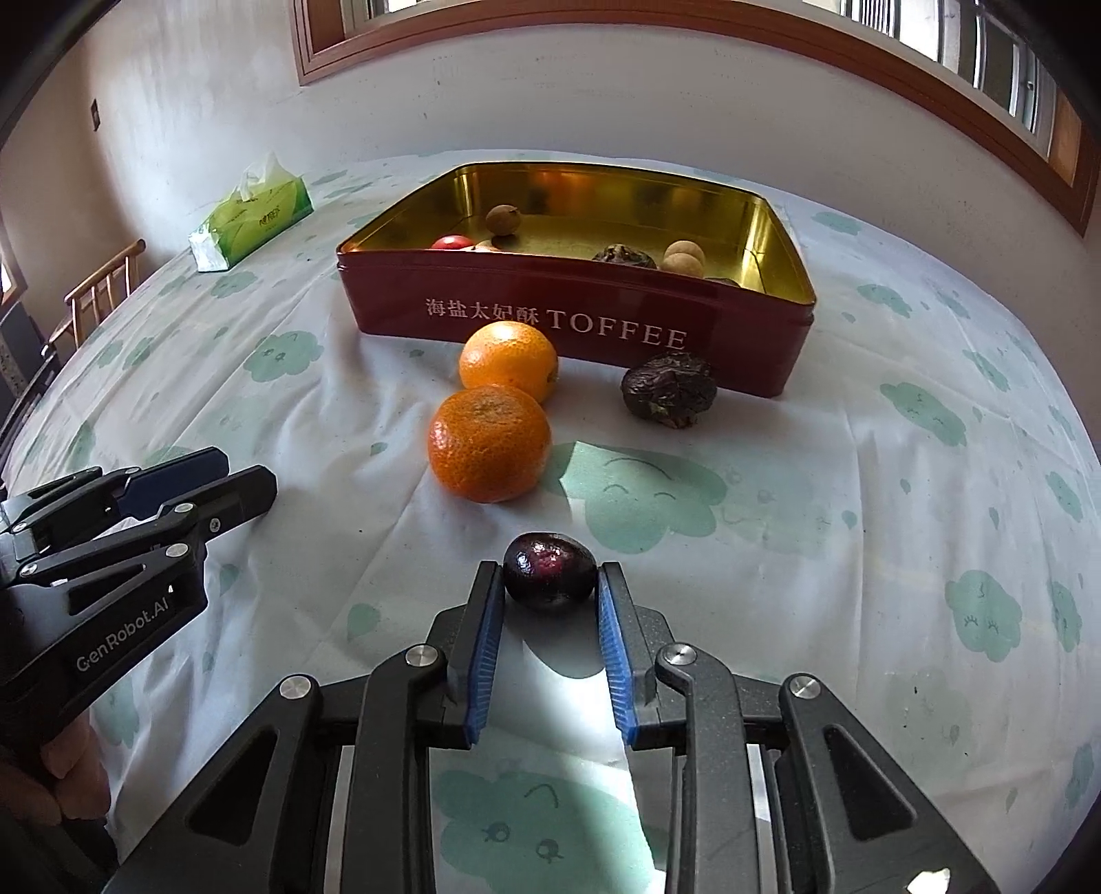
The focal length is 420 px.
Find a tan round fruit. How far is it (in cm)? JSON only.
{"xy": [686, 265], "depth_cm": 21.2}
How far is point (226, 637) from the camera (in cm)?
11.6
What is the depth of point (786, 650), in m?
0.113
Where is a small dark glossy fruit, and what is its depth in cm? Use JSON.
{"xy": [548, 569], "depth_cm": 11.1}
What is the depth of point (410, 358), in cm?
19.9
